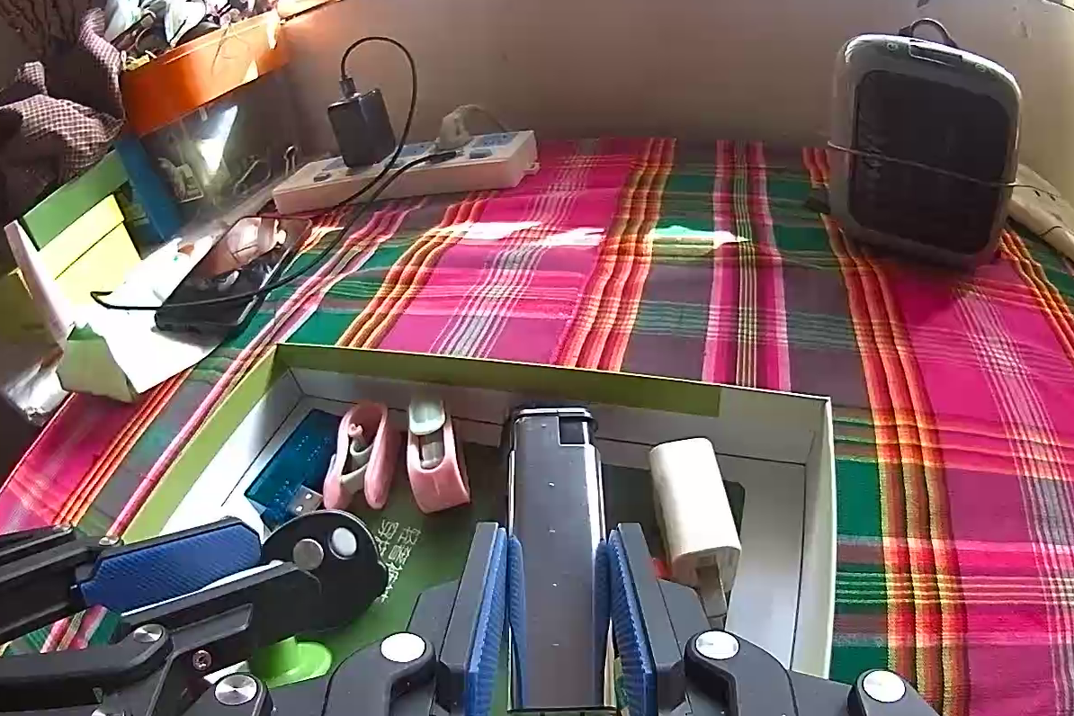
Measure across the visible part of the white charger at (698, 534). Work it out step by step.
True size: about 2.1 cm
Edges: (663, 541), (737, 528)
Apparent size = sqrt((737 - 663)^2 + (541 - 528)^2) = 75 px
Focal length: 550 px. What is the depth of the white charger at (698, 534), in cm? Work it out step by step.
Depth = focal length * true size / apparent size = 550 * 2.1 / 75 = 15.4 cm
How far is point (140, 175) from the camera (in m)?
0.478
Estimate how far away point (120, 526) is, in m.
0.221
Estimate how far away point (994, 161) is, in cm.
21.0
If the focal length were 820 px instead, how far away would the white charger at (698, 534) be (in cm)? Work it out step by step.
Depth = focal length * true size / apparent size = 820 * 2.1 / 75 = 23.0 cm
